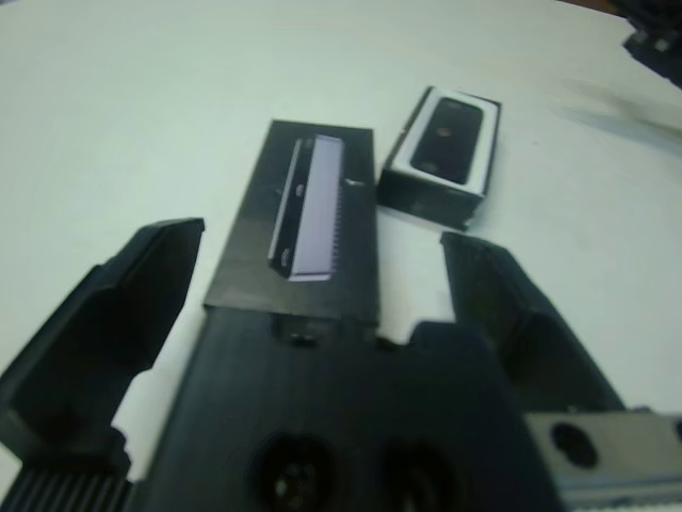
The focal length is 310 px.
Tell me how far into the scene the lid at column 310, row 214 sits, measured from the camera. The z-distance from the camera to the lid at column 310, row 214 is 11.9 cm.
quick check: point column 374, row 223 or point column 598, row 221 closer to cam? Comparing how far point column 374, row 223 and point column 598, row 221 are from the camera, the nearer is point column 374, row 223.
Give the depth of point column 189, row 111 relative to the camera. Seen from the camera, point column 189, row 111 lies at a depth of 21.0 cm.
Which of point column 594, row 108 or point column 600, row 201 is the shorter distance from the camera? Looking at point column 594, row 108 and point column 600, row 201, the camera sits closer to point column 600, row 201.
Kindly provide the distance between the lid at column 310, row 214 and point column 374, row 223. The real-world distance between the lid at column 310, row 214 and point column 374, row 223 is approximately 2.5 cm.
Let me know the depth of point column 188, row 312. In camera coordinates, point column 188, row 312 has a depth of 11.9 cm.
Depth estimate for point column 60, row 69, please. From the lens, point column 60, row 69 is about 23.9 cm away.
